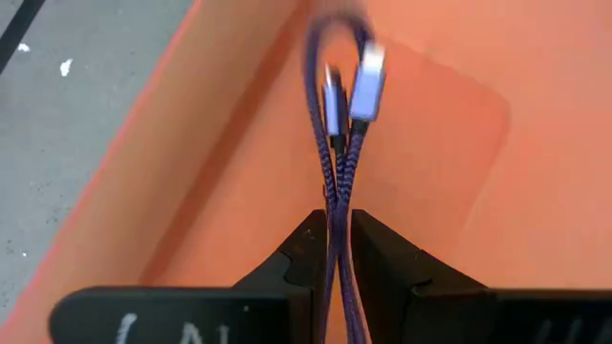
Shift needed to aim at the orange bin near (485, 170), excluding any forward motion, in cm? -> 6.7 cm to the right and 1.1 cm up.
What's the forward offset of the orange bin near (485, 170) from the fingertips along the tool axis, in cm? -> 3.2 cm.
